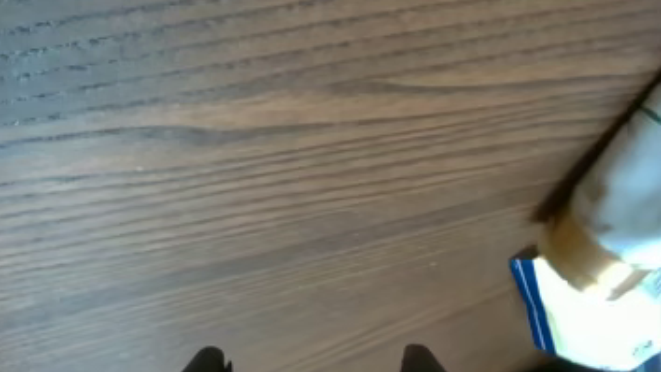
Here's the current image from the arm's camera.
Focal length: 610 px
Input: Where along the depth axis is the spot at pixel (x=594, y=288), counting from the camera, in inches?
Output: 12.1 in
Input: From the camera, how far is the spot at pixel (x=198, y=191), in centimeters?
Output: 17.6 cm
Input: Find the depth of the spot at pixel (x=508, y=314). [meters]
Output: 0.402 m
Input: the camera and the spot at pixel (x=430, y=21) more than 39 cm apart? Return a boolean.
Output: false
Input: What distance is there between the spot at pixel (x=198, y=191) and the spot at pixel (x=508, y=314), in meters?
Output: 0.286 m
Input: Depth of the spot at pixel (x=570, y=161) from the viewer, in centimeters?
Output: 27.2 cm
